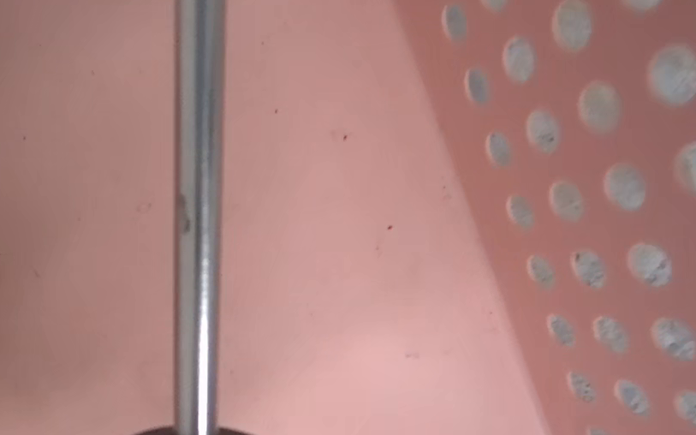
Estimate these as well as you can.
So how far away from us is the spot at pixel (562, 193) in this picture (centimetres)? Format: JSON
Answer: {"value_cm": 14.8}
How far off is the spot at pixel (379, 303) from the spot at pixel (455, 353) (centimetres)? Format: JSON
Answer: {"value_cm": 2.6}
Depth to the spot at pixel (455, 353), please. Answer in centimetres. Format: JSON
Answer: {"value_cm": 17.7}
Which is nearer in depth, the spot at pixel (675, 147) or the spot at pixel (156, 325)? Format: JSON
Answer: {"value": "spot at pixel (675, 147)"}
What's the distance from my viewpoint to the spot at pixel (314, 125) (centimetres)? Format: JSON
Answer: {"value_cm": 16.8}
